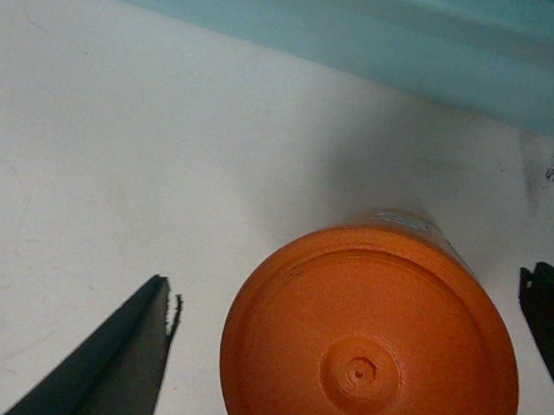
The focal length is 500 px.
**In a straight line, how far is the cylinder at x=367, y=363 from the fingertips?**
25 mm.

